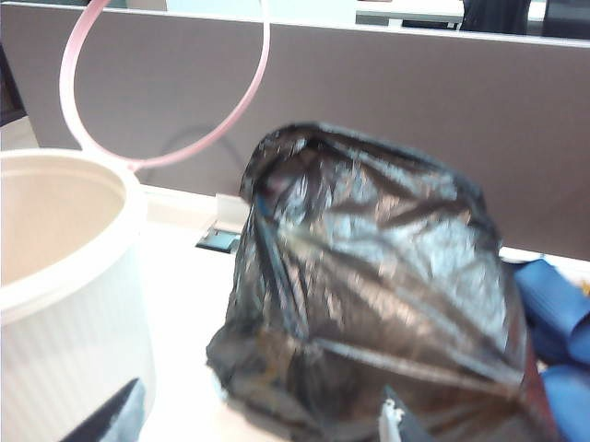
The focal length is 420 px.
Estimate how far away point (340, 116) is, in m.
0.642
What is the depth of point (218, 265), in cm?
68.2
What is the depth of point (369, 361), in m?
0.368
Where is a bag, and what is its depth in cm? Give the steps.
Position in the image: (373, 285)
Opposite edges: (383, 144), (383, 403)
Size in the image = 403 - 144 = 259 px
Real size ≈ 25.4 cm
Depth = focal length * real size / size in the image = 420 * 25.4 / 259 = 41.2 cm
